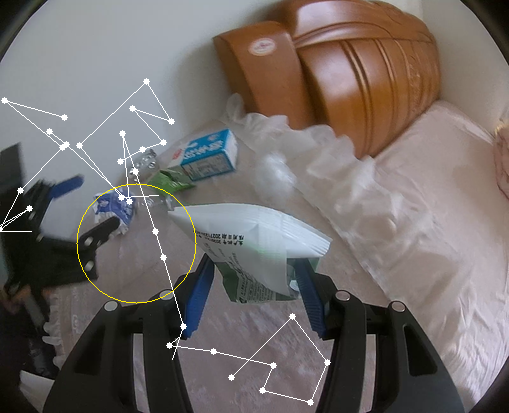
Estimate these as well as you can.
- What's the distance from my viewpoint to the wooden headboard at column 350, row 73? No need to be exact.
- 14 inches
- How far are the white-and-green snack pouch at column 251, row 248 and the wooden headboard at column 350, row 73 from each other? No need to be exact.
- 20 inches
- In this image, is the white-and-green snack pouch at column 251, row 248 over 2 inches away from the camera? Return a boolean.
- true
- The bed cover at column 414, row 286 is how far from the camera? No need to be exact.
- 5 inches
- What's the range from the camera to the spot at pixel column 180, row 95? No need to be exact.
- 14 inches
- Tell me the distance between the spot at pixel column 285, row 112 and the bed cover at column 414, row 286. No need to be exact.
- 15 inches
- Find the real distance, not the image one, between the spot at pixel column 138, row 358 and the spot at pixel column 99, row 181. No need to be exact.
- 16 inches
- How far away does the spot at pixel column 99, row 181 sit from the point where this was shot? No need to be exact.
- 15 inches
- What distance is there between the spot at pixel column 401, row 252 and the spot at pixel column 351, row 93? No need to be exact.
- 17 inches
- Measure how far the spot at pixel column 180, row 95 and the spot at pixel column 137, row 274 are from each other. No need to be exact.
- 15 inches
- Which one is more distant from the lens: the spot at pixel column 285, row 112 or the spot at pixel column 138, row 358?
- the spot at pixel column 285, row 112
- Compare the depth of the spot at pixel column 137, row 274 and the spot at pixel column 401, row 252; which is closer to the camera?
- the spot at pixel column 401, row 252
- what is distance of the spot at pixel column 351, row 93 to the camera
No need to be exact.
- 15 inches
